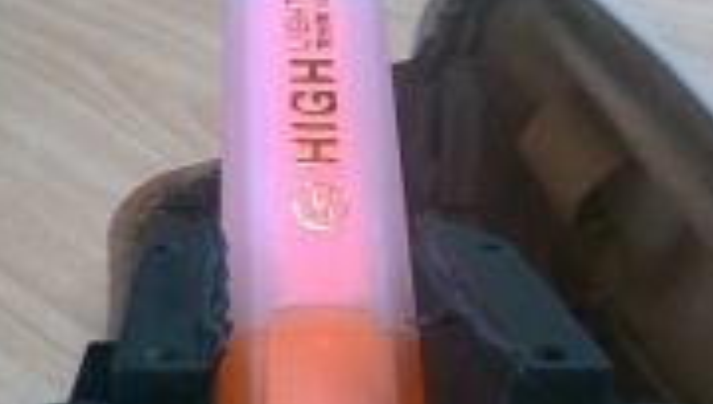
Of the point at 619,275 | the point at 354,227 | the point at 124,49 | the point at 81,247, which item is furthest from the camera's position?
the point at 124,49

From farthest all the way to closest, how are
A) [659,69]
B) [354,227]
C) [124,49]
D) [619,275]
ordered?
1. [124,49]
2. [619,275]
3. [659,69]
4. [354,227]

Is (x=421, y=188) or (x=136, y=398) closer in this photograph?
(x=136, y=398)

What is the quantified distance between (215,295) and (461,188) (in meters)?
0.177

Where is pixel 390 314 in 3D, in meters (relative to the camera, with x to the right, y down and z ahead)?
(0.003, 0.012, 0.092)

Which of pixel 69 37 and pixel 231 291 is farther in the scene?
pixel 69 37

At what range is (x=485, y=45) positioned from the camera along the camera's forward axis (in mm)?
226

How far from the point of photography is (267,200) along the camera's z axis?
94 millimetres

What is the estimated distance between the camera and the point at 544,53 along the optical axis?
197mm

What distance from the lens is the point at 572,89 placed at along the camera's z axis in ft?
0.611

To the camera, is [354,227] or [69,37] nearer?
[354,227]

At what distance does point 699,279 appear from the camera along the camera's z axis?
15.4 cm

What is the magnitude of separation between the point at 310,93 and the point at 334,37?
1.1 cm

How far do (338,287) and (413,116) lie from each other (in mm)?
167

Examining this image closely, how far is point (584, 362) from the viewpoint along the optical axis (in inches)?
2.96

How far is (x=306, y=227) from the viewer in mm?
93

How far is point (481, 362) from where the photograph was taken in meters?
0.079

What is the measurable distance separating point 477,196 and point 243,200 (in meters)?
0.162

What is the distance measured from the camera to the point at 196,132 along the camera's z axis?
1.101 ft

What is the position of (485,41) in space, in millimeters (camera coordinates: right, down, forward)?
(32, -40, 226)

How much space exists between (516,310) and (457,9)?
156 mm

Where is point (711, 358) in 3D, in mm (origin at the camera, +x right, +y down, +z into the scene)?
(59, 27, 153)

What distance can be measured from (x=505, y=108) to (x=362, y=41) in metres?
0.116
